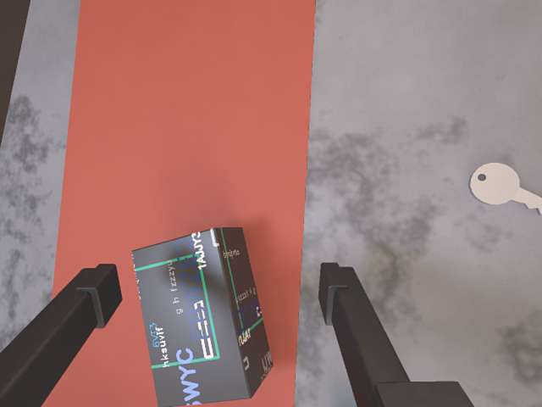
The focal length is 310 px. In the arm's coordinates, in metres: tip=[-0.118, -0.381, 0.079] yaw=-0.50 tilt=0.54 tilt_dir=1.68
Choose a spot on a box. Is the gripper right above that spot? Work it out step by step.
Box: at (202, 318)
Where the gripper would land: (259, 266)
Offset right in the image: about -0.018 m
Offset up in the image: about -0.023 m
Image right, in the arm's axes = (cos(yaw), sin(yaw)) = (cos(-0.50), sin(-0.50)) = (0.878, -0.479)
Image up, in the arm's axes = (-sin(yaw), cos(yaw)) = (0.479, 0.878)
Move = offset right * image right + offset up * image up = -0.018 * (0.878, -0.479) + (-0.023) * (0.479, 0.878) = (-0.027, -0.012) m
Goal = tip + move = (-0.118, -0.381) + (-0.027, -0.012) = (-0.145, -0.393) m
Distance to move = sqrt((-0.027)^2 + (-0.012)^2) = 0.030 m
Lined up (within 0.02 m)? 0.030 >= 0.02, so no
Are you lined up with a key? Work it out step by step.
Key: at (501, 187)
Where the gripper would land: (259, 266)
Offset right in the image: about 0.136 m
Offset up in the image: about 0.046 m
Image right, in the arm's axes = (cos(yaw), sin(yaw)) = (cos(-0.50), sin(-0.50)) = (0.878, -0.479)
Image up, in the arm's axes = (-sin(yaw), cos(yaw)) = (0.479, 0.878)
Move = offset right * image right + offset up * image up = 0.136 * (0.878, -0.479) + 0.046 * (0.479, 0.878) = (0.141, -0.025) m
Goal = tip + move = (-0.118, -0.381) + (0.141, -0.025) = (0.023, -0.406) m
Distance to move = sqrt(0.141^2 + (-0.025)^2) = 0.143 m
Lined up (within 0.02 m)? 0.143 >= 0.02, so no
